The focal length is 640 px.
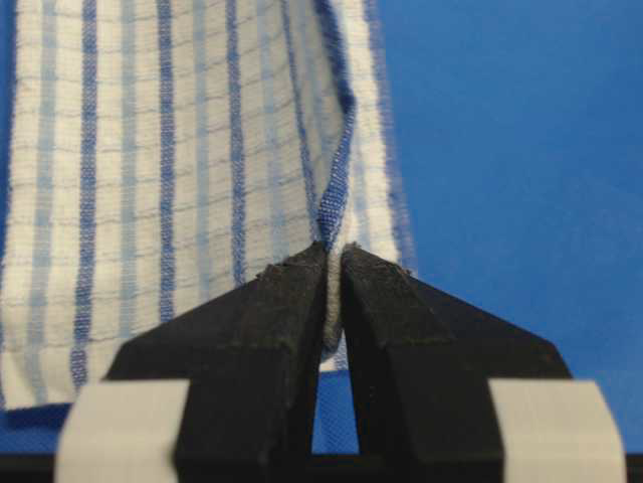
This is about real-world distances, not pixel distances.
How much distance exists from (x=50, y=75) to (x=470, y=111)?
0.162 meters

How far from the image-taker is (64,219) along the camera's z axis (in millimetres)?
218

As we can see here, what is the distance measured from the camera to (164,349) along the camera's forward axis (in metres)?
0.081

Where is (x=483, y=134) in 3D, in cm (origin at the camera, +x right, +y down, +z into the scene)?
(7.0, -4.2, 25.8)

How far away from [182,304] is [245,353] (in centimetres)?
14.1

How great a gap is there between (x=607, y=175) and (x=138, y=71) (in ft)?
0.628

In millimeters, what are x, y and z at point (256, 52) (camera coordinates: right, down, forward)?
(-20, -70, 243)

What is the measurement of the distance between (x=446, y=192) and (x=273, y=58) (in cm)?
8.4

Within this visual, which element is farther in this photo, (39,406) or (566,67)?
(566,67)

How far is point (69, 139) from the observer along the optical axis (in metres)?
0.227

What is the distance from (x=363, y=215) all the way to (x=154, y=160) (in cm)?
7.9

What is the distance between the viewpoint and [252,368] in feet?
0.252

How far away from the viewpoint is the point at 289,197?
0.228 metres

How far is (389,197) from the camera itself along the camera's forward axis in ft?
0.796

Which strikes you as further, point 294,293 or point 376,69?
point 376,69

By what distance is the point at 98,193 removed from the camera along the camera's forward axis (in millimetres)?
222

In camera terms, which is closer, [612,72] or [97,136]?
[97,136]

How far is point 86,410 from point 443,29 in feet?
0.782

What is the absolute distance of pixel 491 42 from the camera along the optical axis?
0.270 meters

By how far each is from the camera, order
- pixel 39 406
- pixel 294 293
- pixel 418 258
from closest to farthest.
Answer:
1. pixel 294 293
2. pixel 39 406
3. pixel 418 258

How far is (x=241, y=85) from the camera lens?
0.789ft

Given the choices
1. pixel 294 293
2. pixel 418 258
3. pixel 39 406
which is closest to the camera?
pixel 294 293

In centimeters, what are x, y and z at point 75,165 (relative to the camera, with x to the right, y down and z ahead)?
(-8.2, -2.5, 22.5)
